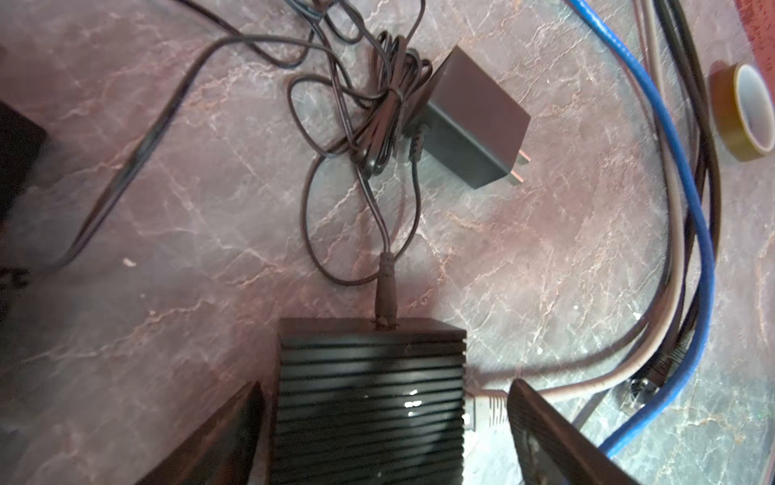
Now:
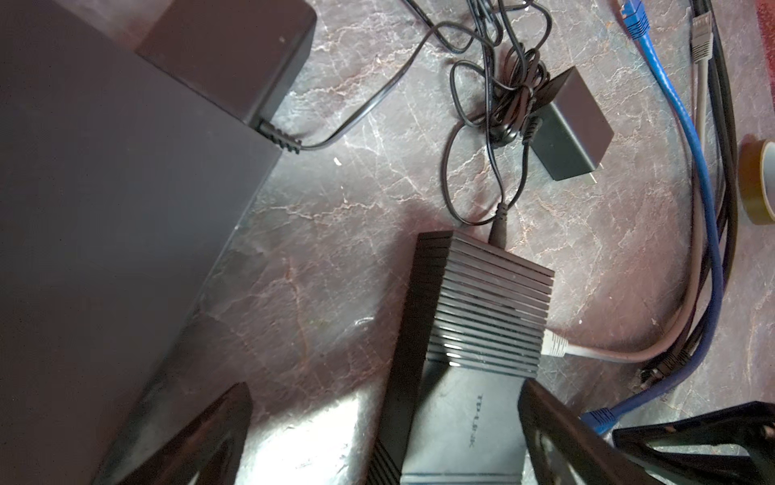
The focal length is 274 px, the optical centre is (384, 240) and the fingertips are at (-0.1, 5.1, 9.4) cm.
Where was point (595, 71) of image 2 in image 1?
[509, 37]
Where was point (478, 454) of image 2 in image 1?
out of view
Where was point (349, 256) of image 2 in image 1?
[171, 385]
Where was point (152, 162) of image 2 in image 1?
out of view
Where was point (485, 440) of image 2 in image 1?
out of view
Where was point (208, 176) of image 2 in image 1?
out of view
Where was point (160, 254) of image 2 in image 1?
out of view
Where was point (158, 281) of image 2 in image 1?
out of view
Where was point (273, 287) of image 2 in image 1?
[45, 472]
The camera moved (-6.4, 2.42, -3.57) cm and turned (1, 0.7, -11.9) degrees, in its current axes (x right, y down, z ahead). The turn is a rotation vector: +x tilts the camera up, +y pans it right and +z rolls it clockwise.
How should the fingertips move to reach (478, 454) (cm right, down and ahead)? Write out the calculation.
In image 1: out of view, so can't triangulate
Depth ~ 12.0 cm
Right of the camera ~ 4.1 cm
Down from the camera ~ 8.8 cm
From the fingertips = (right, down, depth) - fingertips = (4.1, 8.8, 12.0) - (-0.1, 5.1, 9.4) = (4.2, 3.7, 2.6) cm
Between the fingers? no
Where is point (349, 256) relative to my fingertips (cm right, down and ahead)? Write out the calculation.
In image 1: (171, 385)
Lens distortion: small
Without the rotation = (171, 385) rotated by (-1, -0.7, 11.9) degrees = (137, 344)
Parallax in x = 137 - 349 = -212 px
Pixels from centre = 137 - 384 = -247 px
Depth = (focal length * move right - pixels from centre * move ahead) / parallax = (274 * (-6.4) - (-247) * (-3.57)) / (-212) = (-1753.6 - 881.79) / (-212) = -2635.39 / (-212) = 12.4 cm
Right of the camera = (x - centre x) * depth / focal length = (349 - 384) * 12.4 / 274 = -1.6 cm
Down from the camera = (y - centre y) * depth / focal length = (256 - 240) * 12.4 / 274 = 0.7 cm
From the fingertips = (right, down, depth) - fingertips = (-1.6, 0.7, 12.4) - (-0.1, 5.1, 9.4) = (-1.5, -4.4, 3.0) cm
Between the fingers? no
